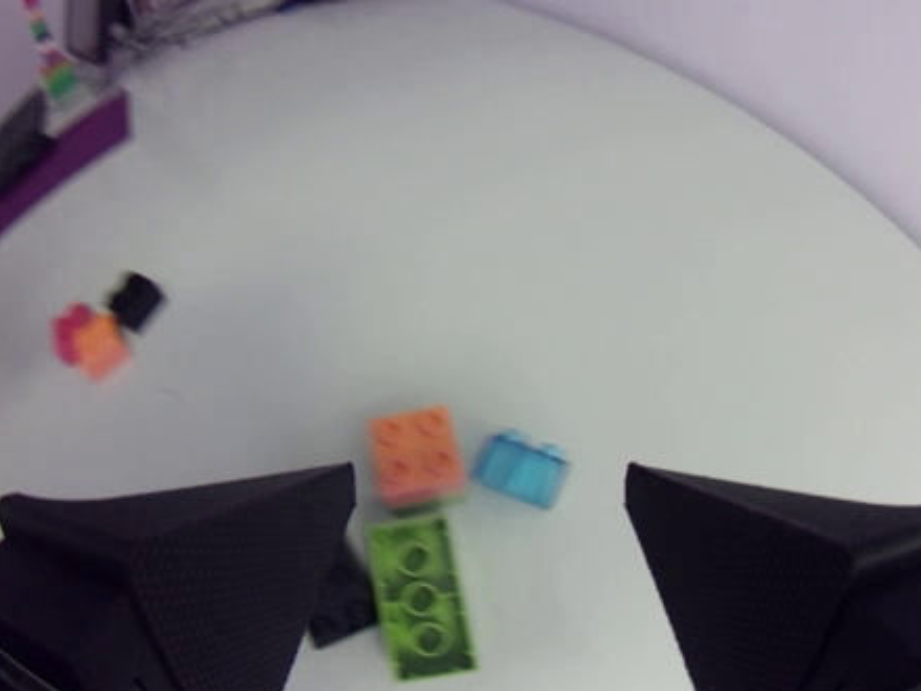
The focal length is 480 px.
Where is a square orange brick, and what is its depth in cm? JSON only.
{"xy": [415, 447], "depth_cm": 17.3}
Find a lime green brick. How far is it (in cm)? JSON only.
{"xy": [415, 574], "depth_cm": 16.3}
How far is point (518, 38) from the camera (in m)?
0.481
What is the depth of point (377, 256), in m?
0.277
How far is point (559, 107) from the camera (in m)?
0.382
